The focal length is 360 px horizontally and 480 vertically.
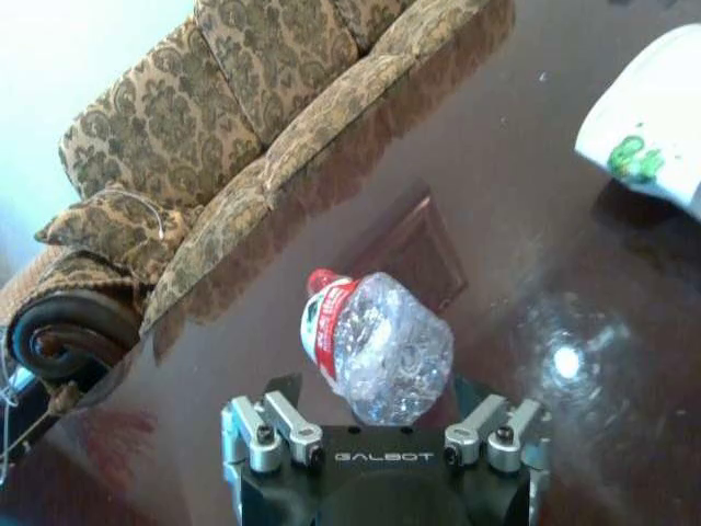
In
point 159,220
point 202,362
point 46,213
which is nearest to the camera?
point 202,362

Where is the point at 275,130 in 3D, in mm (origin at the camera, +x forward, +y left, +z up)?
(1534, 334, 446)

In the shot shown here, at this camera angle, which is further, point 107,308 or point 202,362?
point 107,308

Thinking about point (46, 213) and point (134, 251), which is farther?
point (46, 213)

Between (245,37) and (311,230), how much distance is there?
1.21 m

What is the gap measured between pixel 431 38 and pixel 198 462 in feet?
3.38

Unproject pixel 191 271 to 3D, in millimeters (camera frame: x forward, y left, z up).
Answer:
(1103, 502, -5)

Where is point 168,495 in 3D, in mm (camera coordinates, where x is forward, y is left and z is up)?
(344, 180, -165)

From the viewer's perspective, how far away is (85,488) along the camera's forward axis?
0.47m

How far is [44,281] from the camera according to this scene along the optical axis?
1108 mm

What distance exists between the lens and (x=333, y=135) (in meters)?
1.04

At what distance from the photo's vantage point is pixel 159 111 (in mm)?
1483

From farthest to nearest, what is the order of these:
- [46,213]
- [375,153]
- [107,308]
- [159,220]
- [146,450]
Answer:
[46,213], [159,220], [107,308], [375,153], [146,450]

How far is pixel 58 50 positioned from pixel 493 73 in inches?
76.87

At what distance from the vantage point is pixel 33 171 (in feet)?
5.61

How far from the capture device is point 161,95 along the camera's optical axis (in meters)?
1.48

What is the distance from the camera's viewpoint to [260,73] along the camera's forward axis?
1.50 m

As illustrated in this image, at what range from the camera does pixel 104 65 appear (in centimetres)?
164.6

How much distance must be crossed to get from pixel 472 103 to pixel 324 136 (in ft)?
2.10

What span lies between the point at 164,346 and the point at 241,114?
3.542 ft

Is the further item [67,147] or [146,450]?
[67,147]

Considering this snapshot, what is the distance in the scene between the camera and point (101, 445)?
53.3 centimetres

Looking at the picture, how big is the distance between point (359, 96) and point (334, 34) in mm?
574
